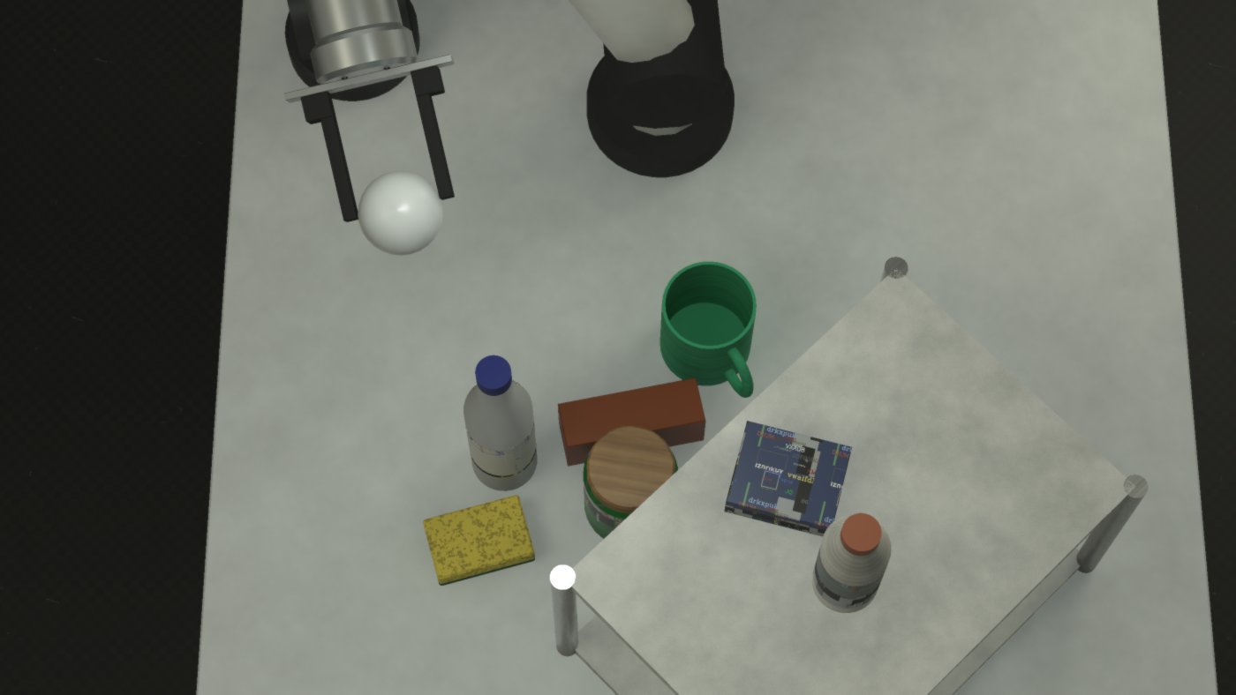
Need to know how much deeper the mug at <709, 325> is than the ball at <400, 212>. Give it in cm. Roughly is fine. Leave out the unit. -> 39
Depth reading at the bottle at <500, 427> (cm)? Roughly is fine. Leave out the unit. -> 206
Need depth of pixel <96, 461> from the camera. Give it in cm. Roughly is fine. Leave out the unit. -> 296
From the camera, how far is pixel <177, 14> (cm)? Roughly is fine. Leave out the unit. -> 319
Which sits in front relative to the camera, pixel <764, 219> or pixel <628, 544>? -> pixel <628, 544>
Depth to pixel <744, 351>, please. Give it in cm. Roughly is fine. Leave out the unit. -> 220
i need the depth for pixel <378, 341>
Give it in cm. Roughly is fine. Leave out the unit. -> 226
